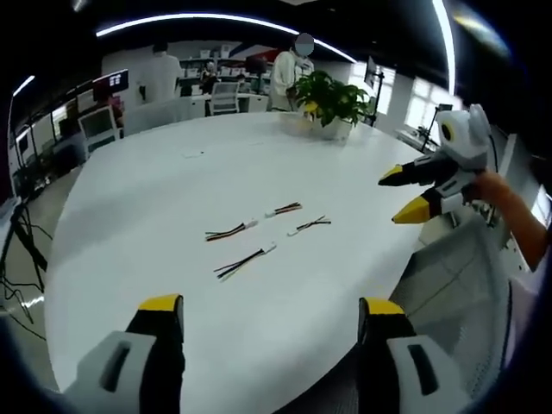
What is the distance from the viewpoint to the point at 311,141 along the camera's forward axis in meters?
0.72

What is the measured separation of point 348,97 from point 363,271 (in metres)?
0.69

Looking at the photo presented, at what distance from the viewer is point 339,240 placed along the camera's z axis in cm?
29.9

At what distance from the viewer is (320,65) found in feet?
15.17

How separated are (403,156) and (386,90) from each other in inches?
188.33

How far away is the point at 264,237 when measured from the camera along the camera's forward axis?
28.7 cm

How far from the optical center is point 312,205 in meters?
0.37

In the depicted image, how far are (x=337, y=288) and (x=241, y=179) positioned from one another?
0.31 m

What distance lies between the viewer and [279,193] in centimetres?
38.4

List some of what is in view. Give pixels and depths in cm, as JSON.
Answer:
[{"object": "broad white tabletop", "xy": [172, 172], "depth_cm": 41.4}, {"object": "potted plant", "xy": [332, 102], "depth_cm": 63.6}]

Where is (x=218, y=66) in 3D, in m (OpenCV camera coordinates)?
(-1.701, -4.490, 4.028)

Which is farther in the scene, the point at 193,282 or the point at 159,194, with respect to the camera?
the point at 159,194

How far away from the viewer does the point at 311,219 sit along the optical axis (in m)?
0.33

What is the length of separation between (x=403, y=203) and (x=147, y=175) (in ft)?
2.36

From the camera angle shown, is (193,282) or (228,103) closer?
(193,282)

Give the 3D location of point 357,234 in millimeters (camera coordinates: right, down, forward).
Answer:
(157, 39, 316)

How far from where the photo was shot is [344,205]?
1.245 feet

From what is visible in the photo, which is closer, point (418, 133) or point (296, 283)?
point (296, 283)
